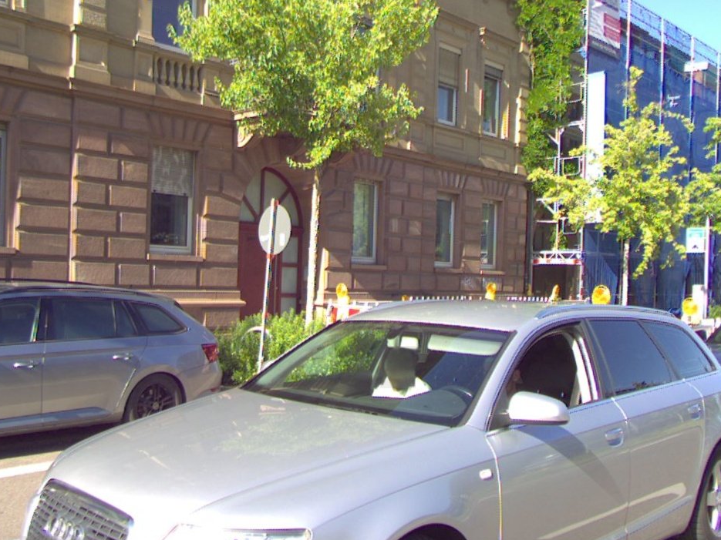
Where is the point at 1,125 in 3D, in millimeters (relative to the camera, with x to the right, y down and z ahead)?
(-5641, -2198, 11452)

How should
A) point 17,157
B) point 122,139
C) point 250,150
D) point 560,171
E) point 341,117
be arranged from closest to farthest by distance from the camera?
1. point 341,117
2. point 17,157
3. point 122,139
4. point 250,150
5. point 560,171

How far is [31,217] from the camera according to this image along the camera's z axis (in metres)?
11.6

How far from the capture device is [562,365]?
4456mm

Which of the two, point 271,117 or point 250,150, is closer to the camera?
point 271,117

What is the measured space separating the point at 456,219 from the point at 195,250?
879 cm

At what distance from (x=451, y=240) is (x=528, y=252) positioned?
3.25 m

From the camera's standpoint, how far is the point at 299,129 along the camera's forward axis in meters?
10.6

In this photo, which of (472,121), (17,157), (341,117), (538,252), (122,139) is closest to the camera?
(341,117)

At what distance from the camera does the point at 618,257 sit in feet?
78.5

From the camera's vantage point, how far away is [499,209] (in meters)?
22.4

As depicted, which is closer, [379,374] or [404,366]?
[404,366]

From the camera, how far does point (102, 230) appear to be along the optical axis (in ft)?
41.0

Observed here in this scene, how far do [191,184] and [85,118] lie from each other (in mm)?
2545

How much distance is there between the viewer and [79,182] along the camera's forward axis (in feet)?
39.8

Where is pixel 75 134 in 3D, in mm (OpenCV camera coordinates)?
(-4677, -2160, 12120)

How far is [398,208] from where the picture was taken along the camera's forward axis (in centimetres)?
1848

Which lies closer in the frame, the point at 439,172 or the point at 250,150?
the point at 250,150

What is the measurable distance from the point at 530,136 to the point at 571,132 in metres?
2.21

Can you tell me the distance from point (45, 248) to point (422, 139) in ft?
33.5

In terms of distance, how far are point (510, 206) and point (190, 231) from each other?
11050 mm

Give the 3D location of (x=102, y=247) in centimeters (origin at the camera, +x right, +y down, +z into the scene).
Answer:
(-436, -37, 1248)

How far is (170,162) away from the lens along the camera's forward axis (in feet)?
45.2
